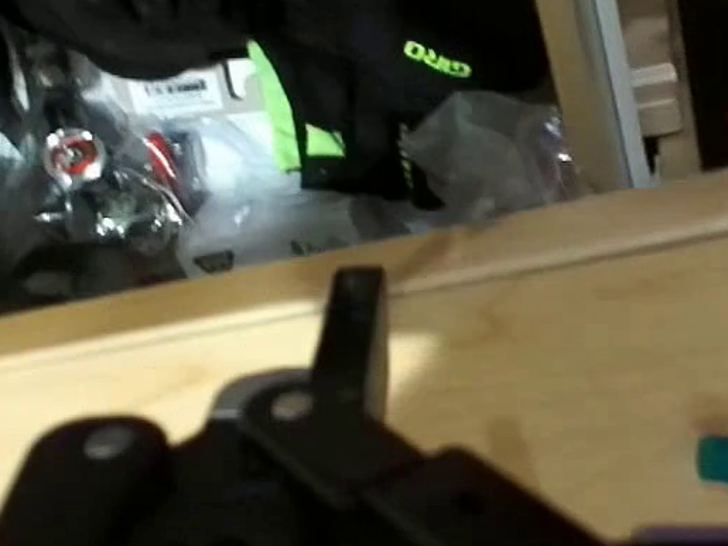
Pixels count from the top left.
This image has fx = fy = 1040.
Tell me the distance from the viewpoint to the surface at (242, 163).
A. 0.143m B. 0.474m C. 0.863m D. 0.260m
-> B
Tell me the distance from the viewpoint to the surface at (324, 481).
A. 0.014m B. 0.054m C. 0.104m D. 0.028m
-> C
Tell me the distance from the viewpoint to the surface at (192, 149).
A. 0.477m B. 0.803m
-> A
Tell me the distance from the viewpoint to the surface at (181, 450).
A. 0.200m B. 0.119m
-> B
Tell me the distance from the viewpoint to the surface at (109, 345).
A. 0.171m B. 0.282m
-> B
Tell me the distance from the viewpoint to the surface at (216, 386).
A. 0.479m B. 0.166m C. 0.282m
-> C
